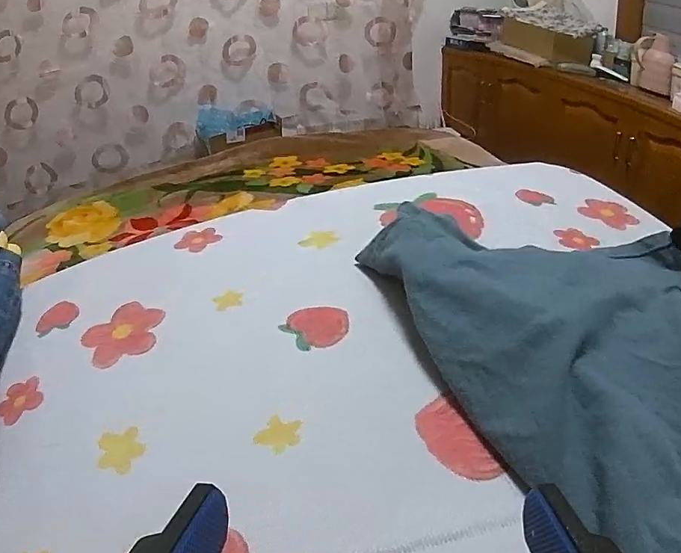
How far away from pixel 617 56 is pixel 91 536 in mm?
2041

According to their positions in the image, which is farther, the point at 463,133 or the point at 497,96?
the point at 463,133

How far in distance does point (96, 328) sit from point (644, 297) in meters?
0.321

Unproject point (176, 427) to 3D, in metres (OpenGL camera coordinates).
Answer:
(-0.072, -0.062, -0.186)

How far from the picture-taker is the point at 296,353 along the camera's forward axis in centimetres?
21.9

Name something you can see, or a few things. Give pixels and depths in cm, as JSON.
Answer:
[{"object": "teal pants", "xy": [648, 366], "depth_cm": 18.6}, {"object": "bed", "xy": [312, 441], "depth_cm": 17.6}]

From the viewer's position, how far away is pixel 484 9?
5.897 ft

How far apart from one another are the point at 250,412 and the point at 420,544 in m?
0.091

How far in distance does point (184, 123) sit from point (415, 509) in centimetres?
195.5

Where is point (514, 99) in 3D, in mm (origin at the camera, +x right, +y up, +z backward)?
(678, 751, -1707)

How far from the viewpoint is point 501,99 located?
177.6 centimetres

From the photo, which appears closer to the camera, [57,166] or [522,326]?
[522,326]

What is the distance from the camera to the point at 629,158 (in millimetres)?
1255

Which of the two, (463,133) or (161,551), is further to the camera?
(463,133)

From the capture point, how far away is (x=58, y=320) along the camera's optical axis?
262 millimetres

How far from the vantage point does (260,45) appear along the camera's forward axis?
177.5 cm

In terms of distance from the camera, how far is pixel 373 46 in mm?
1904

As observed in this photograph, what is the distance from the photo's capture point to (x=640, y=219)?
1.123 feet
